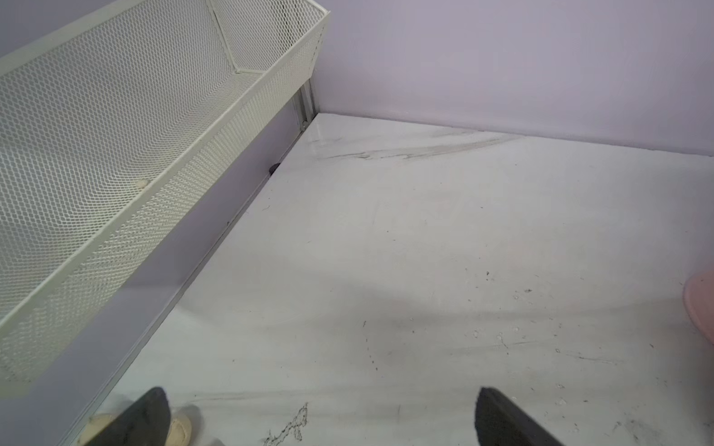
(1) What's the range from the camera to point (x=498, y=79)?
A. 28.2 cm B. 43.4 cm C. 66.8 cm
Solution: B
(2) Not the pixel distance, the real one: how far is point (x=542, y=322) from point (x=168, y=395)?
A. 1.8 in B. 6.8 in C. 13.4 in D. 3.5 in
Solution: C
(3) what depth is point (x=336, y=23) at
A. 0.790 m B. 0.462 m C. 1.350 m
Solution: B
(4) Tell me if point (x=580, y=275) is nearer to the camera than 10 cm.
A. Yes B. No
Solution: B
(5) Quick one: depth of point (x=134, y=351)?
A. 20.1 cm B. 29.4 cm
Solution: B
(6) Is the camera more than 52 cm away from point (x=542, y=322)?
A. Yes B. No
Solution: B
